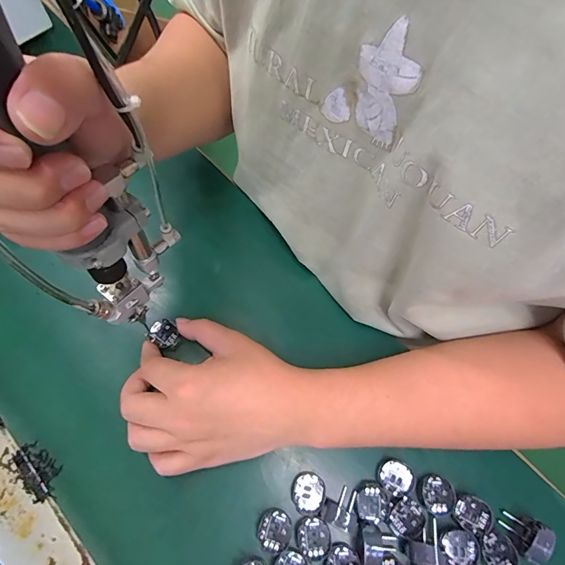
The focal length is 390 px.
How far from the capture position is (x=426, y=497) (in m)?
0.304

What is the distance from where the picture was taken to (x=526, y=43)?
152 millimetres

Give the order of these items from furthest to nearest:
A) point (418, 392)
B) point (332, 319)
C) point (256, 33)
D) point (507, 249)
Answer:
point (332, 319) > point (418, 392) > point (256, 33) > point (507, 249)

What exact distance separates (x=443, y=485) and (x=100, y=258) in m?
0.303

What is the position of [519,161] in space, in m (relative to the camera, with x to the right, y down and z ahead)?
(0.108, -0.055, 0.176)

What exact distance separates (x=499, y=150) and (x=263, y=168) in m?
0.191

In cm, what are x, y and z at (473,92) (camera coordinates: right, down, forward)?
(8.4, -8.3, 16.9)

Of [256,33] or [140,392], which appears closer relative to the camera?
[256,33]

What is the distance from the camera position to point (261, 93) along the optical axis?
0.892 ft

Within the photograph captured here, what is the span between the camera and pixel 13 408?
321 mm

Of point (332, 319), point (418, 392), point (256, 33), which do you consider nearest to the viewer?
point (256, 33)

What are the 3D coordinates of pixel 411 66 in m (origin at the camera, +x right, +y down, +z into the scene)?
(0.063, -0.106, 0.190)

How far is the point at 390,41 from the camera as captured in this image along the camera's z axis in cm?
18.9

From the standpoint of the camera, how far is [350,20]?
198mm

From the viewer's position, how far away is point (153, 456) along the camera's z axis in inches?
11.33

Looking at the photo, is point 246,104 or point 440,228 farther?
point 246,104

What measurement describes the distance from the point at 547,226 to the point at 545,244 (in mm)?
11

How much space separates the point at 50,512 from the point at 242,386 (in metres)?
0.180

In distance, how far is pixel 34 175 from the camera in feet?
0.525

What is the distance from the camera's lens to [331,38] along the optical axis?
8.31 inches

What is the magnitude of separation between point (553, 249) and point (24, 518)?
0.395 metres

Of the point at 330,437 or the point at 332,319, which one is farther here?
the point at 332,319

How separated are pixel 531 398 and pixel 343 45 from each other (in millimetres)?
264
